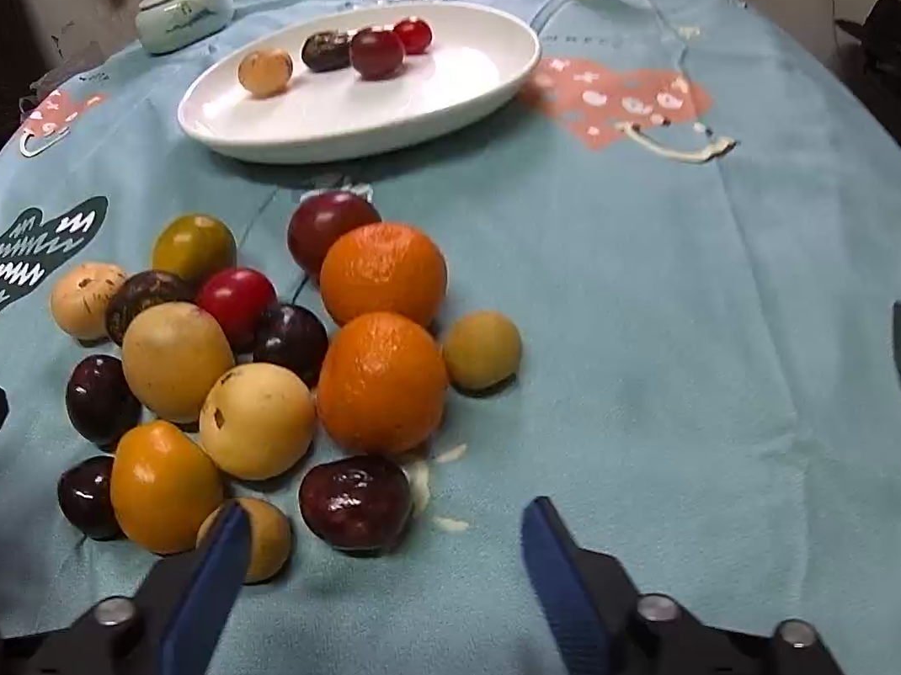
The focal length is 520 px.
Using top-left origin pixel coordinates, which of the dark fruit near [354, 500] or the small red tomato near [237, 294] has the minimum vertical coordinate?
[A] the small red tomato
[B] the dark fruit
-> [A] the small red tomato
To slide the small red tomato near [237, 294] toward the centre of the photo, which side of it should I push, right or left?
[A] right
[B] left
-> [B] left
